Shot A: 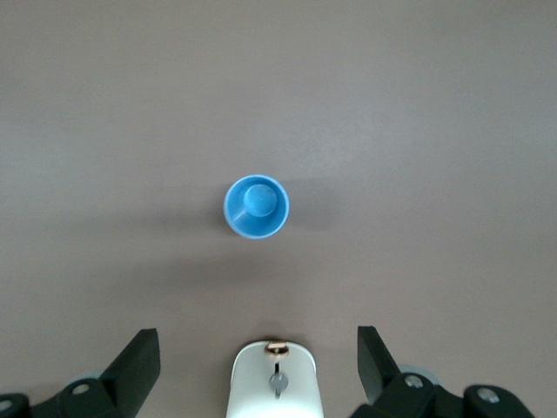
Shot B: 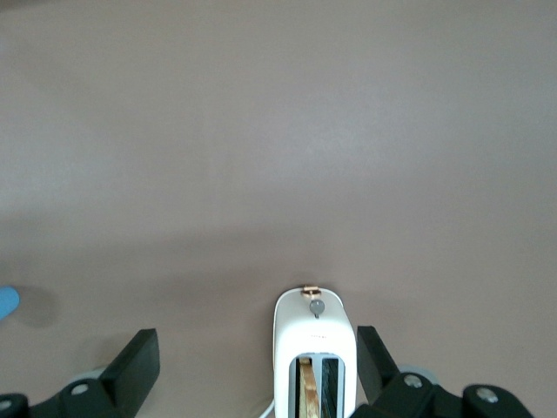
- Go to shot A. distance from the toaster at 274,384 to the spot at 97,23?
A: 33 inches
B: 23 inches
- B
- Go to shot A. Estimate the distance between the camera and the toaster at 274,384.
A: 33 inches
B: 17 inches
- B
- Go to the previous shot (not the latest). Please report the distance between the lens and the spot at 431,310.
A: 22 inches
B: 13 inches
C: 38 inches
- A
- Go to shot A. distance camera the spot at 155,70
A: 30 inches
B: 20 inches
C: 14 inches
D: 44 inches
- B
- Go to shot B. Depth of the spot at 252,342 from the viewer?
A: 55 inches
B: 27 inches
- B
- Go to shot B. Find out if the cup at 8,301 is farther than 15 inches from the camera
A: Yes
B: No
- A
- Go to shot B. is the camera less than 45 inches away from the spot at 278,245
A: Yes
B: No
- A
